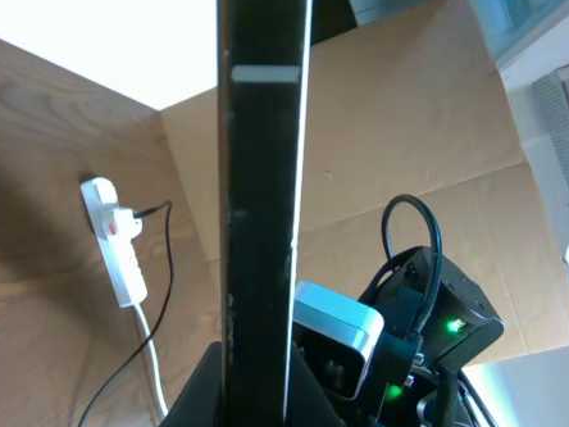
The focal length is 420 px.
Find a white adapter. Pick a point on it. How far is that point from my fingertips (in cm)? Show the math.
Where the fingertips would meet: pixel (251, 364), depth ~ 9.5 cm
White adapter: pixel (117, 227), depth ~ 62.6 cm
Forward = object depth - fingertip depth = 62.6 - 9.5 = 53.1 cm
Right of the fingertips ~ -20.7 cm
Down from the fingertips ~ -1.9 cm
Straight-line distance = sqrt(forward**2 + right**2 + down**2) = sqrt(53.1**2 + (-20.7)**2 + (-1.9)**2) = 57.0 cm
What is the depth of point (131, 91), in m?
0.920
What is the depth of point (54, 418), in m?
0.463
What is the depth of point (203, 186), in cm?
108.2
